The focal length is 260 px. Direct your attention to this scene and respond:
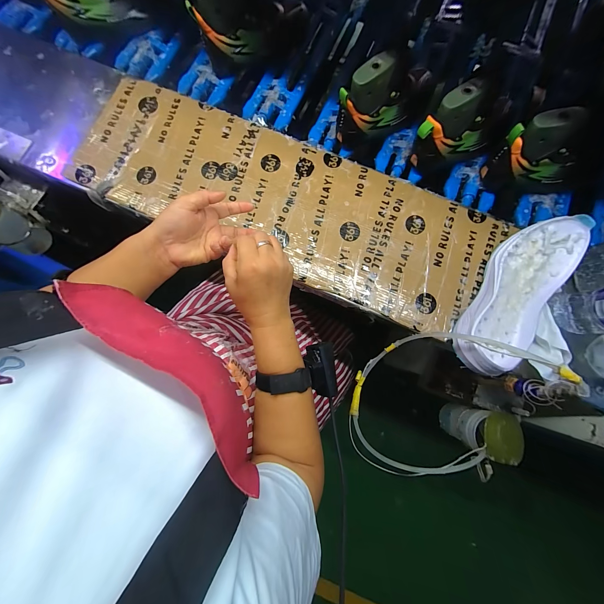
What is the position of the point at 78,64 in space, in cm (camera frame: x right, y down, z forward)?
(-42.9, -45.6, 49.1)

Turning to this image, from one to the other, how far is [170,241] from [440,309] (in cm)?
40.3

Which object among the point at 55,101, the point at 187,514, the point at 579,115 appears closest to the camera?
the point at 187,514

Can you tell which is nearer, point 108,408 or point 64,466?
point 64,466

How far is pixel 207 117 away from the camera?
46.5 cm

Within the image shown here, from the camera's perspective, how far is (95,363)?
0.215m

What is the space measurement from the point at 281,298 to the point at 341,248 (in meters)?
0.172

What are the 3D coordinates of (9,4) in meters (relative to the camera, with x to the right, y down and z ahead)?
(-0.620, -0.630, 0.540)

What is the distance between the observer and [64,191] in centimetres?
51.8

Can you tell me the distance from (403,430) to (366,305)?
2.725 ft

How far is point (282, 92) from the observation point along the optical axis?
1.714 ft

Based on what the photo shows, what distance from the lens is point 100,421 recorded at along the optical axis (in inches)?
7.18

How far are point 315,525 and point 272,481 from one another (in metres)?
0.073

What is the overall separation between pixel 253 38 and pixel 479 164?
0.496 meters

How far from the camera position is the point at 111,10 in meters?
0.501

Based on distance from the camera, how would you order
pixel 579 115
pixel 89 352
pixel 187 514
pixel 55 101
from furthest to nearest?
pixel 55 101
pixel 579 115
pixel 89 352
pixel 187 514

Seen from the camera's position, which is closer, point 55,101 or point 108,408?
point 108,408

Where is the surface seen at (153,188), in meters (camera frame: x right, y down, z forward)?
(-0.256, -0.196, 0.441)

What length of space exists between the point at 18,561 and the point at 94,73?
0.711 meters

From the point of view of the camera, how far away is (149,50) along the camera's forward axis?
534mm

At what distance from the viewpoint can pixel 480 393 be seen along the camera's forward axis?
0.461 m

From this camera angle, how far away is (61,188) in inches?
20.27
